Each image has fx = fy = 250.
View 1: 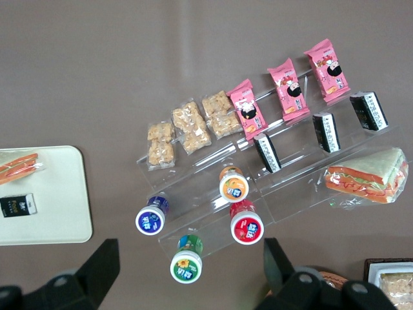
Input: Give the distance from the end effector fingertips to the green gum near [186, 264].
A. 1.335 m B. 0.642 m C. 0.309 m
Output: C. 0.309 m
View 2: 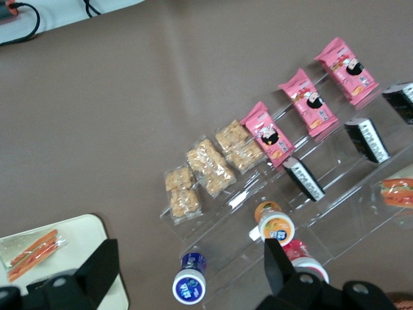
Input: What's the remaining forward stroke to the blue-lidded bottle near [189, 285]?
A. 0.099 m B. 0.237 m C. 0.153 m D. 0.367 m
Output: B. 0.237 m
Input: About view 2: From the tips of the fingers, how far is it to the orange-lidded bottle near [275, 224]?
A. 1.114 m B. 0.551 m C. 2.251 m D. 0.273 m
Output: D. 0.273 m
